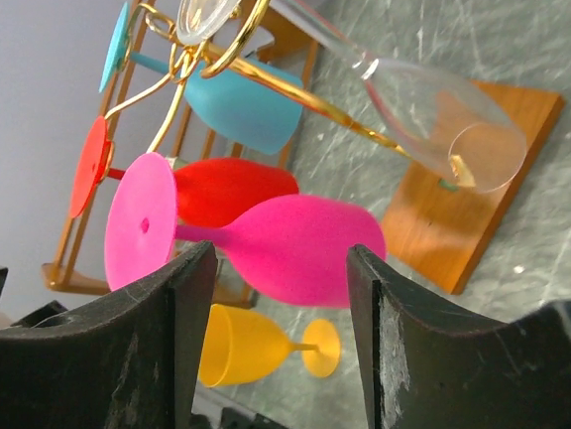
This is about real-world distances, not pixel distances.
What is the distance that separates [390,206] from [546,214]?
6.40 inches

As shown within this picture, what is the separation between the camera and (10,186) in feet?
2.171

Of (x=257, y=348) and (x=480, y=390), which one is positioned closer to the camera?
(x=480, y=390)

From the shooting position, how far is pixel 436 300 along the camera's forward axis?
0.090 m

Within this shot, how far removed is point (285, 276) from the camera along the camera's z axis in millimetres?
244

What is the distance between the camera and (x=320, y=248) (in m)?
0.248

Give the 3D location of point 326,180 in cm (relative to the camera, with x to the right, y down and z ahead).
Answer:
(6.3, -5.2, 59.2)

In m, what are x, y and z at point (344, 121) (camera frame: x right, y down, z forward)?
(0.043, -0.068, 0.284)

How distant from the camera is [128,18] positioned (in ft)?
0.960

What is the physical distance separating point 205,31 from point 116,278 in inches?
5.12

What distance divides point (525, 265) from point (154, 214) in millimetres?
329

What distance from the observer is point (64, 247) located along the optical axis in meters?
0.557

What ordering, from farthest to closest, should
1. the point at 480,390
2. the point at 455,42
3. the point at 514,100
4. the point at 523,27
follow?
the point at 455,42, the point at 523,27, the point at 514,100, the point at 480,390

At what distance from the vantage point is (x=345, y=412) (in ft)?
1.543

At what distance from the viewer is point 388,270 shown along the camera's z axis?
11.4 cm

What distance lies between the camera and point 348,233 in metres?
0.263

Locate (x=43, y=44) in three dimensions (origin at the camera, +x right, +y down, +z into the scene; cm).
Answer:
(-43.8, -30.7, 70.1)

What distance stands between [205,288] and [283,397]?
0.482 metres

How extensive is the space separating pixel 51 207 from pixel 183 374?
0.703 m

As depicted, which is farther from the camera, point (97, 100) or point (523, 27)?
point (97, 100)

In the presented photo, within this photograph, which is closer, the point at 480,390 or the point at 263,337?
the point at 480,390

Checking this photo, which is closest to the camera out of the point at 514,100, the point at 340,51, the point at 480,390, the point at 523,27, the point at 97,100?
the point at 480,390

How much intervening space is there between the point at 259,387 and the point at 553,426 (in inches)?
24.59
